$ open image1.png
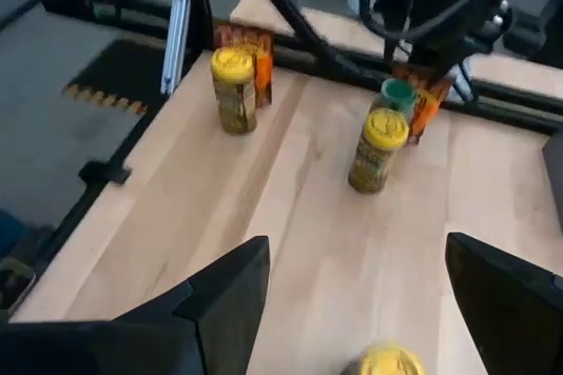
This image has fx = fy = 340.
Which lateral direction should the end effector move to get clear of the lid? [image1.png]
left

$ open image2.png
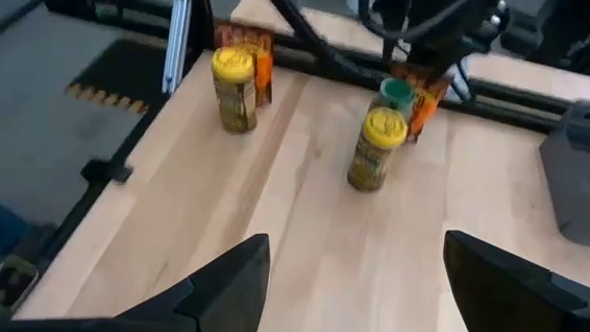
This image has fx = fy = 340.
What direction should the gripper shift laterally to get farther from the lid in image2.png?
left

